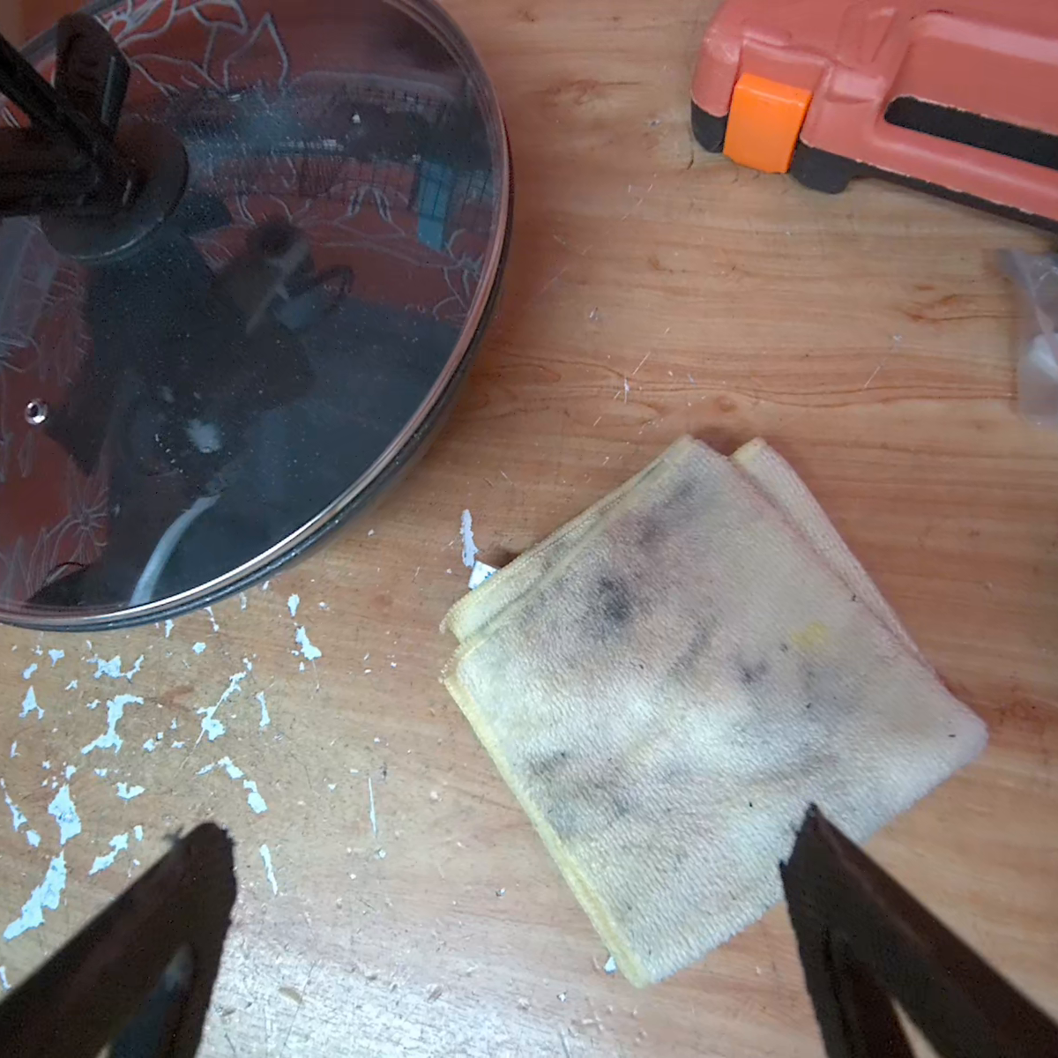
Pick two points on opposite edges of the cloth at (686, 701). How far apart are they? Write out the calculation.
Actual span ≈ 16.5 cm
Edges: (530, 817), (863, 571)
Span in pixels = √((863 − 530)² + (817 − 571)²) = 414 px
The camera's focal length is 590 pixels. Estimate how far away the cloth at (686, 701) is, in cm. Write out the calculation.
Depth = focal length × actual span / span in pixels = 590 × 16.5 / 414 = 23.5 cm
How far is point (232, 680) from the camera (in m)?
0.286
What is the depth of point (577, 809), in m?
0.235
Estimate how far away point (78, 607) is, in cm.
21.9
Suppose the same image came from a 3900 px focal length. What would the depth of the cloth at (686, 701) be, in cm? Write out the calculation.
Depth = focal length × actual span / span in pixels = 3900 × 16.5 / 414 = 155.4 cm
